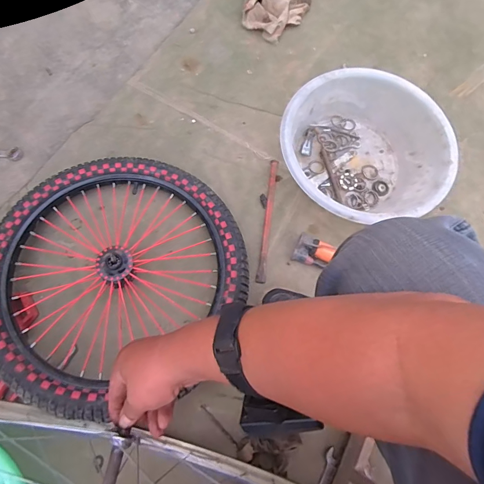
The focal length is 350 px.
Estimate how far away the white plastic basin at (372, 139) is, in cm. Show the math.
Opposite edges: (280, 145), (458, 145)
Real span ≈ 38.6 cm
Apparent span = 458 - 280 = 178 px
Depth = focal length · real span / apparent span = 350 · 38.6 / 178 = 75.9 cm
